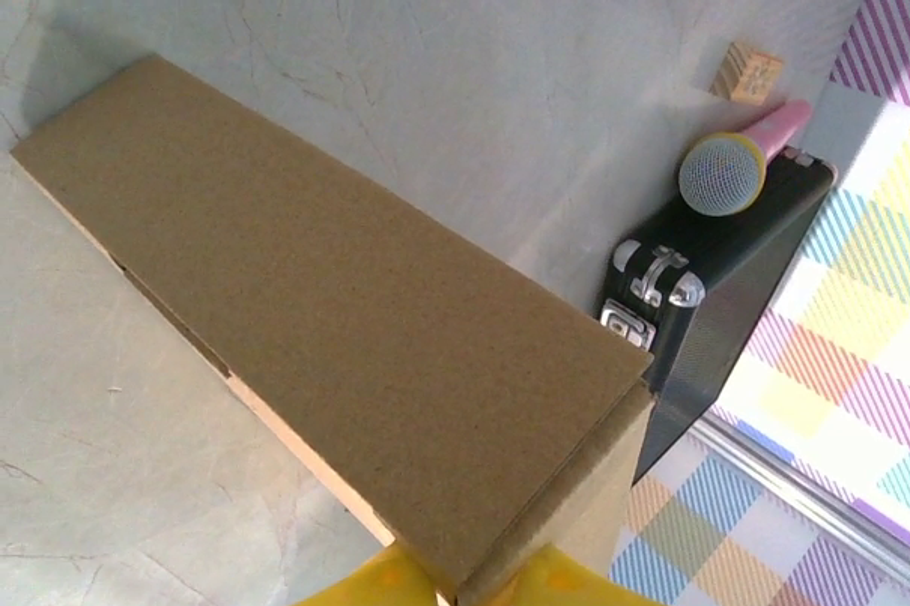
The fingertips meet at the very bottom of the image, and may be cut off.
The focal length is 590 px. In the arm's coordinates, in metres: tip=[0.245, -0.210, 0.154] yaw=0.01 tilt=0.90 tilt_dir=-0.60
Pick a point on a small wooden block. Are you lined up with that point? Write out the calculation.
Small wooden block: at (746, 75)
Where the gripper would land if lowered straight down: (477, 586)
Offset right in the picture ≈ 0.345 m
Offset up in the picture ≈ -0.081 m, ignoring height (the point only appears above the landing spot because of the viewpoint)
Picture right, in the arm's axes = (cos(yaw), sin(yaw)) = (cos(0.01), sin(0.01)) = (1.000, 0.010)
Picture up, in the arm's axes = (-sin(yaw), cos(yaw)) = (-0.010, 1.000)
Move = offset right × picture right + offset up × picture up = 0.345 × (1.000, 0.010) + (-0.081) × (-0.010, 1.000) = (0.346, -0.078) m
Target = tip + move = (0.245, -0.210) + (0.346, -0.078) = (0.591, -0.288) m
Length of the move = √(0.346² + (-0.078)²) = 0.355 m
Lined up (within 0.02 m)? 0.355 ≥ 0.02, so no
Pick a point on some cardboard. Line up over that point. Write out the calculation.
Cardboard: at (467, 409)
Where the gripper would land if lowered straight down: (477, 586)
Offset right in the picture ≈ 0.012 m
Offset up in the picture ≈ 0.022 m
Picture right, in the arm's axes = (cos(yaw), sin(yaw)) = (cos(0.01), sin(0.01)) = (1.000, 0.010)
Picture up, in the arm's axes = (-sin(yaw), cos(yaw)) = (-0.010, 1.000)
Move = offset right × picture right + offset up × picture up = 0.012 × (1.000, 0.010) + 0.022 × (-0.010, 1.000) = (0.012, 0.022) m
Target = tip + move = (0.245, -0.210) + (0.012, 0.022) = (0.257, -0.188) m
Length of the move = √(0.012² + 0.022²) = 0.025 m
Lined up before moving (within 0.02 m)? 0.025 ≥ 0.02, so no
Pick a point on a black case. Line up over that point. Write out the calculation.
Black case: at (700, 277)
Where the gripper would land if lowered straight down: (477, 586)
Offset right in the picture ≈ 0.263 m
Offset up in the picture ≈ -0.163 m, ignoring height (the point only appears above the landing spot because of the viewpoint)
Picture right, in the arm's axes = (cos(yaw), sin(yaw)) = (cos(0.01), sin(0.01)) = (1.000, 0.010)
Picture up, in the arm's axes = (-sin(yaw), cos(yaw)) = (-0.010, 1.000)
Move = offset right × picture right + offset up × picture up = 0.263 × (1.000, 0.010) + (-0.163) × (-0.010, 1.000) = (0.265, -0.160) m
Target = tip + move = (0.245, -0.210) + (0.265, -0.160) = (0.510, -0.370) m
Length of the move = √(0.265² + (-0.160)²) = 0.310 m
Lined up before moving (within 0.02 m)? 0.310 ≥ 0.02, so no
